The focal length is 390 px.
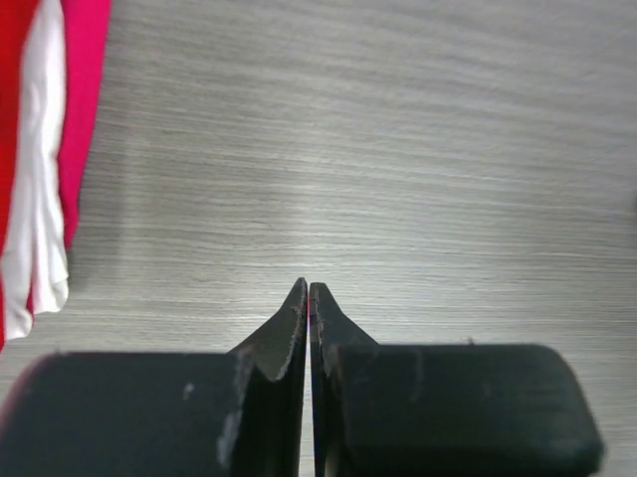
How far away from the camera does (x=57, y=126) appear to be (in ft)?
0.64

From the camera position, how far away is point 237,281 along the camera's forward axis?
9.84 inches

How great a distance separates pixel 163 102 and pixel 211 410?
22.9cm

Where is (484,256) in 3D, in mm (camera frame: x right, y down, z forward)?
(119, 12, 282)

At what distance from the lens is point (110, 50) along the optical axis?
8.41 inches

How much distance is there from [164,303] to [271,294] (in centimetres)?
6.7

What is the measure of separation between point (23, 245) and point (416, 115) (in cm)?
23.0

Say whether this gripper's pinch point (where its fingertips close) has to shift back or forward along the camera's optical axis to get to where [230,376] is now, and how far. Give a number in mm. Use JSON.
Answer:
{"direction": "back", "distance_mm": 117}

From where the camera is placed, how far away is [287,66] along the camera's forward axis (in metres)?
0.23

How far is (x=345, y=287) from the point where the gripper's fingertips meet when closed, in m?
0.12

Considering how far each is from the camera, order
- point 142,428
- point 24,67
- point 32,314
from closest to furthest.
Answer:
1. point 142,428
2. point 24,67
3. point 32,314

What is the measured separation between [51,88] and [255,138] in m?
0.10

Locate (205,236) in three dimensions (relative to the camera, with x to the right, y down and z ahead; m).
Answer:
(-0.070, -0.003, 0.241)

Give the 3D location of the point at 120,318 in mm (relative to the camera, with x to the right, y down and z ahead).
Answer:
(-123, 48, 240)

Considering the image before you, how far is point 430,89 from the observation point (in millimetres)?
252

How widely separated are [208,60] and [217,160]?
5.7 centimetres

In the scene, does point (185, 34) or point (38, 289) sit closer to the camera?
point (38, 289)

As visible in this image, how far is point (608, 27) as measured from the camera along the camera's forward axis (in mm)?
269

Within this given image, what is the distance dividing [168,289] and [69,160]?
9.1cm

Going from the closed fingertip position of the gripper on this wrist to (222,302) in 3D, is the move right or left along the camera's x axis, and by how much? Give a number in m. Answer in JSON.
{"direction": "left", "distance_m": 0.059}

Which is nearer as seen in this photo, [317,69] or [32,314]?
[32,314]

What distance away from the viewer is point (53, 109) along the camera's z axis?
191 mm

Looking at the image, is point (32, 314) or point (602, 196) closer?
point (32, 314)

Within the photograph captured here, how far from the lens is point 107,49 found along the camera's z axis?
0.21 metres

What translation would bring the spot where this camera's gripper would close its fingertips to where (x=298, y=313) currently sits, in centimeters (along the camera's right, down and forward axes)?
(-0.2, 0.2, -4.2)

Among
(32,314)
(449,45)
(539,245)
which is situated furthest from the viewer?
(539,245)

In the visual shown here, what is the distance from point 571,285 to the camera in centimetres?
30.2
